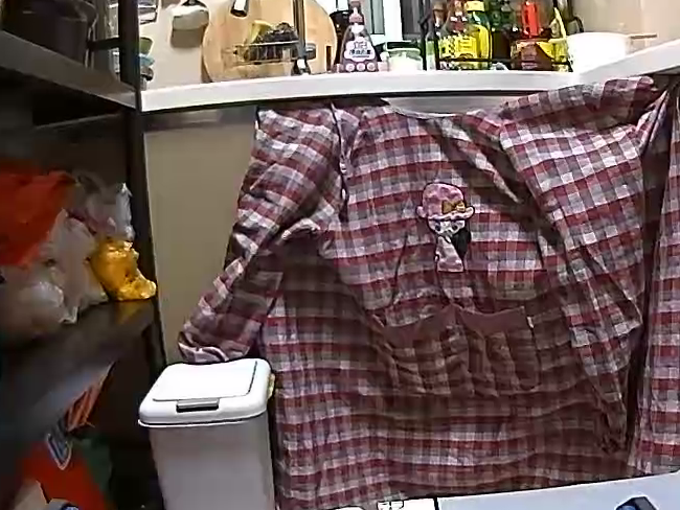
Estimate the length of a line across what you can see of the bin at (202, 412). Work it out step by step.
Real span ~ 18.1 cm
Edge pixels: (158, 473), (272, 469)
Span in pixels = sqrt((272 - 158)**2 + (473 - 469)**2) = 114 px
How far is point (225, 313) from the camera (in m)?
1.117
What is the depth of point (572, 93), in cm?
90.4
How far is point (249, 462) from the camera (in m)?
0.979
